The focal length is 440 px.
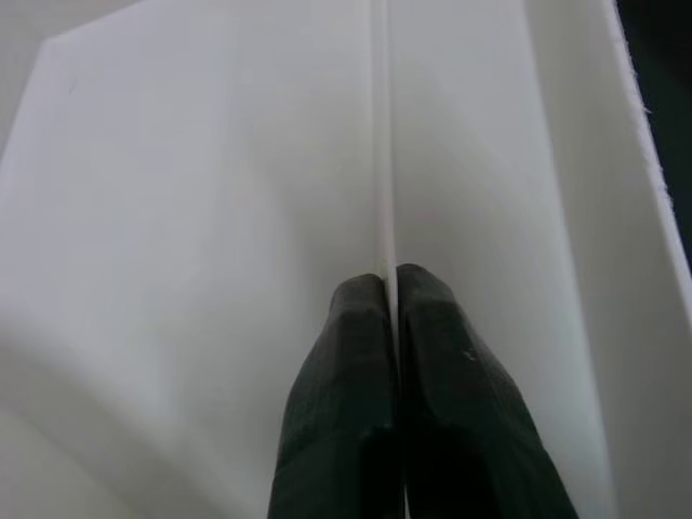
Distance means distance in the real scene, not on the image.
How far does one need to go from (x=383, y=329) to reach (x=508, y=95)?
3.85 inches

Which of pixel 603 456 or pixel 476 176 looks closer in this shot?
pixel 603 456

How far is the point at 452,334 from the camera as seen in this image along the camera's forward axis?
65mm

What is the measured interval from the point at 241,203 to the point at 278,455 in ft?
0.32

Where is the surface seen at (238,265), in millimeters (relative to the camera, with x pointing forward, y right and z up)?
(137, -35, -3)

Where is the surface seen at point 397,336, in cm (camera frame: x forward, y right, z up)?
(7.4, 0.8, -1.4)

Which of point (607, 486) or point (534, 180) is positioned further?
point (534, 180)

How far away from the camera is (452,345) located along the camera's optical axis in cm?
6.3

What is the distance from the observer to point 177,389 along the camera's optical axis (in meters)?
0.13

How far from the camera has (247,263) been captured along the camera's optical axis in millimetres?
136

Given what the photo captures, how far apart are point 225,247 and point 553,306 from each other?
98 millimetres

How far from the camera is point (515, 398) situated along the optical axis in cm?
6.1

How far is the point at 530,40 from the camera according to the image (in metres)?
0.14

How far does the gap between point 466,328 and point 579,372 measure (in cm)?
5.4

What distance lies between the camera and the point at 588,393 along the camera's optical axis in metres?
0.10

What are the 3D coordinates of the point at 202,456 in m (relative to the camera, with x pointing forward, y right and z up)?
(0.120, -0.041, -0.056)

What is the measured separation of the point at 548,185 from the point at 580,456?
2.78 inches

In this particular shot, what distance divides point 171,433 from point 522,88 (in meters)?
0.15

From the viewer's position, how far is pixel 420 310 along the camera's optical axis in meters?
0.07

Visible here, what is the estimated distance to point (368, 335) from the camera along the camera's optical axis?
66mm
